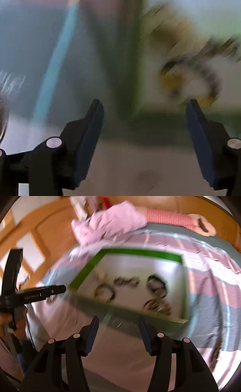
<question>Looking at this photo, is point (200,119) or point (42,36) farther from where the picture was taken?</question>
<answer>Point (42,36).</answer>
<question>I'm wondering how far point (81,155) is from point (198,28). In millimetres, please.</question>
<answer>250 mm.</answer>
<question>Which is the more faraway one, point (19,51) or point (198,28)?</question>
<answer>Point (198,28).</answer>
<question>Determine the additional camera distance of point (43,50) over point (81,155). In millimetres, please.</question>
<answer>149 mm.</answer>
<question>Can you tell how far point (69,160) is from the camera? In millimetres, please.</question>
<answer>79 mm.</answer>
